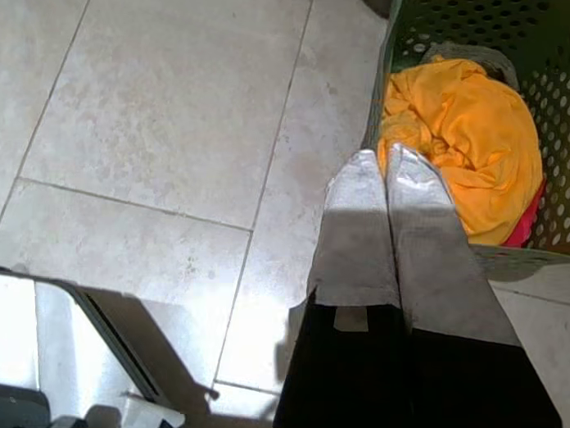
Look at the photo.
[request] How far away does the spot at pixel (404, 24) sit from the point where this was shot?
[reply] 74.1 cm
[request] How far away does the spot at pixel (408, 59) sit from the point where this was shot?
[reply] 80.3 cm
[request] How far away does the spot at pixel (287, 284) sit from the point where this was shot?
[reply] 74.9 cm
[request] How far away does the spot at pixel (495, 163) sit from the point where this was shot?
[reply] 65.2 cm
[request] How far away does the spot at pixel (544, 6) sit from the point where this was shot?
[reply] 65.7 cm
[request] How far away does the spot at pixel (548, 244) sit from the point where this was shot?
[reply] 64.1 cm
